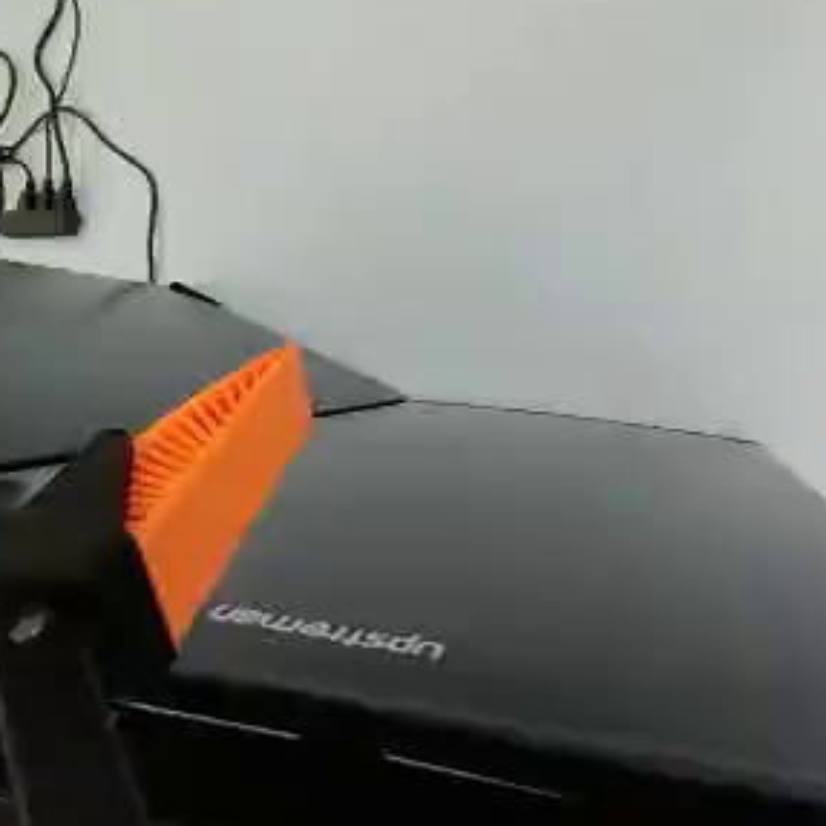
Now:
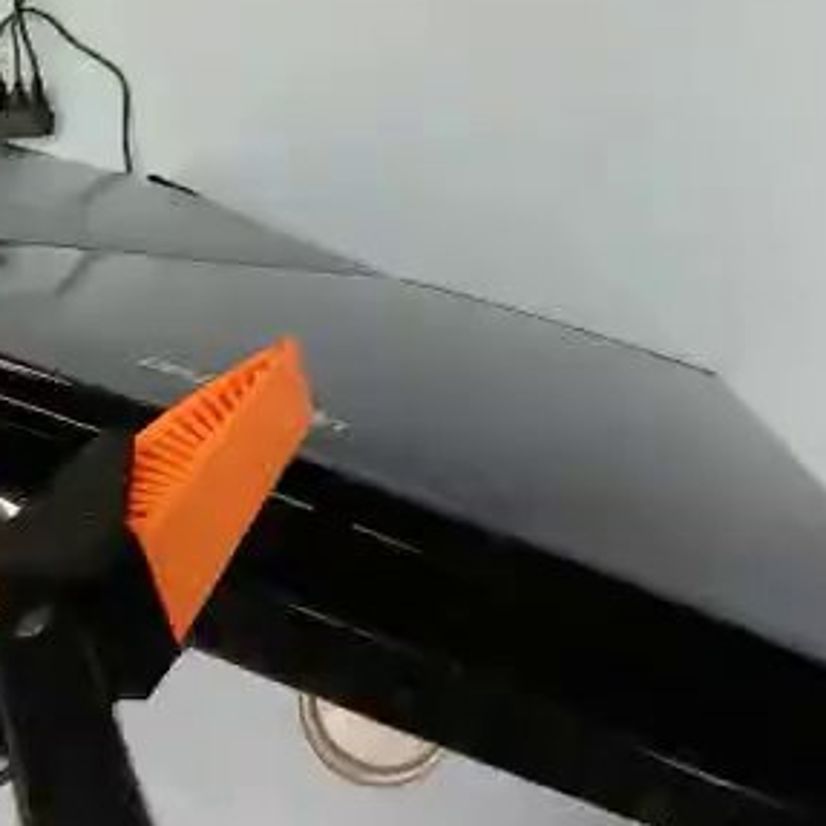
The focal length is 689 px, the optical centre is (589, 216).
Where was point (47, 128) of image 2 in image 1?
[72, 228]
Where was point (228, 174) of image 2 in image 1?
[252, 282]
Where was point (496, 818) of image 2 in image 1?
out of view
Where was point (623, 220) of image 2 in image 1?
[653, 346]
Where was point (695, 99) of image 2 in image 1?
[729, 223]
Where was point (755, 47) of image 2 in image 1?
[790, 172]
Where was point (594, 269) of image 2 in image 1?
[622, 397]
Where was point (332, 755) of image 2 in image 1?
out of view
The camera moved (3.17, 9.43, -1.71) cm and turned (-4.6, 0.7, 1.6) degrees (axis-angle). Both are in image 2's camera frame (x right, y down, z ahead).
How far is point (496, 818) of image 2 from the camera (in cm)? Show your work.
In image 1: out of view, so can't triangulate
Estimated depth ≈ 84.6 cm
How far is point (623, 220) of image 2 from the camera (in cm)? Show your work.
In image 1: (653, 346)
Lens distortion: small
Without the rotation = (653, 346) rotated by (4.6, -0.7, -1.6) degrees = (647, 288)
Shift in y = 288 − 220 = 68 px
Pixels from centre = 288 − 216 = 72 px
Depth = (focal length × move down − pixels from centre × move ahead) ÷ shift = (689 × 9.43 − 72 × (-1.71)) ÷ 68 = (6497.27 − (-123.12)) ÷ 68 = 6620.39 ÷ 68 = 97.4 cm
